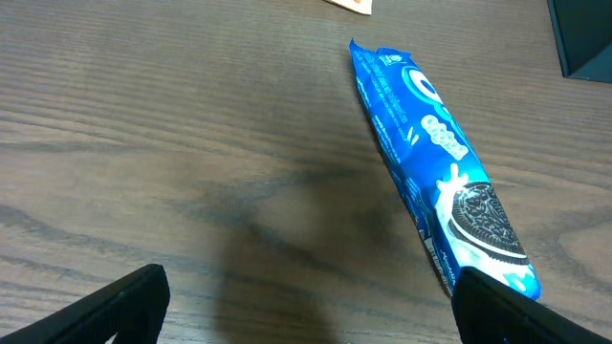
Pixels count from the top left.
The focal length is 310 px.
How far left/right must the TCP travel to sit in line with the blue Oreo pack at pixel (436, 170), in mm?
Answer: 71 mm right.
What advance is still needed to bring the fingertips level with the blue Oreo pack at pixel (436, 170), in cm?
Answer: 8.3 cm.
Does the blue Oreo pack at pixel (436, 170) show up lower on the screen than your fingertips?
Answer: No.
